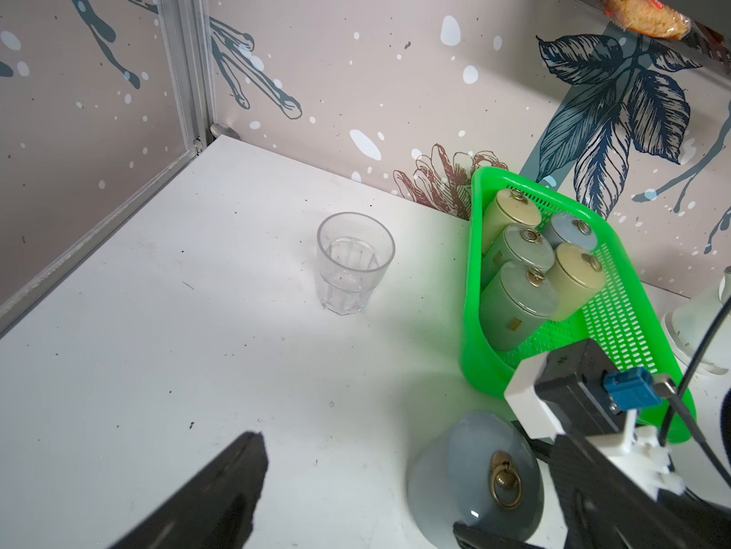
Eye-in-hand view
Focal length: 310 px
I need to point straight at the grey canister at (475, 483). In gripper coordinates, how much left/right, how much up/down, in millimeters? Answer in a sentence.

Aligning the claw with the grey canister at (475, 483) in the gripper frame takes 45 millimeters right and 132 millimeters down.

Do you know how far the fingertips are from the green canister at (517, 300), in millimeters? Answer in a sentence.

Distance from the claw tips to the green canister at (517, 300) is estimated at 281 millimeters.

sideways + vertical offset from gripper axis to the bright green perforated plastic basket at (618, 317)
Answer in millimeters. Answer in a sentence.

Aligning the claw with the bright green perforated plastic basket at (618, 317) in the gripper's frame takes 294 millimeters right and 166 millimeters down.

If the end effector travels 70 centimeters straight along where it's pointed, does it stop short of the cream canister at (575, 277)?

no

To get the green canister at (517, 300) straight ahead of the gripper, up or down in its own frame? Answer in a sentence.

For pointing at the green canister at (517, 300), the required vertical shift in the gripper's own frame is down.

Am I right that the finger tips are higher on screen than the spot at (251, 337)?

No.

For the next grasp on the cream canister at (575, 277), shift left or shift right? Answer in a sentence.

Compared with the jaws, the cream canister at (575, 277) is off to the right.

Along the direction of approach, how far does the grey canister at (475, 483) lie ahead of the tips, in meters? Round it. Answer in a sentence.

For the fingertips to be even with the grey canister at (475, 483), the arm must advance 0.06 meters.

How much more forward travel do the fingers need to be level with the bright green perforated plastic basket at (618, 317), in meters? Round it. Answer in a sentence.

The remaining forward travel before the fingers are even with the bright green perforated plastic basket at (618, 317) is 0.30 meters.

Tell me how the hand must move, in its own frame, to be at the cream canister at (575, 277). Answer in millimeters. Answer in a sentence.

The TCP reaches the cream canister at (575, 277) after a tool-frame translation of 225 millimeters right, 111 millimeters down and 305 millimeters forward.

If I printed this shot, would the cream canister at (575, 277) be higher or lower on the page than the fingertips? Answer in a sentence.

The cream canister at (575, 277) is higher in the shot.

